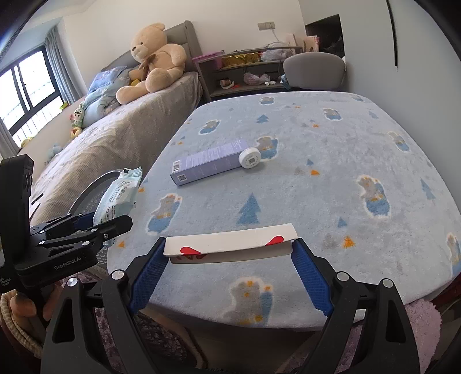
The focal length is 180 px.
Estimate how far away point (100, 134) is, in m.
0.654
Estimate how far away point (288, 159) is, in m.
0.306
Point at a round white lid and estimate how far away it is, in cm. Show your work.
Location: (249, 158)
Edges: (239, 163), (259, 153)
Span in the image = sqrt((259 - 239)^2 + (163 - 153)^2) = 22 px
True span: about 3.9 cm
Depth = focal length * true span / span in the image = 180 * 3.9 / 22 = 31.9 cm
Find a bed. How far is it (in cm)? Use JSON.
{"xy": [115, 143], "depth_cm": 68.0}
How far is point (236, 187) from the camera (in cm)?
29.0
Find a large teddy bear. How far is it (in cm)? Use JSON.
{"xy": [156, 60], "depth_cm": 121.0}
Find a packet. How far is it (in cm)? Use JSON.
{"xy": [120, 195], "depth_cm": 16.2}
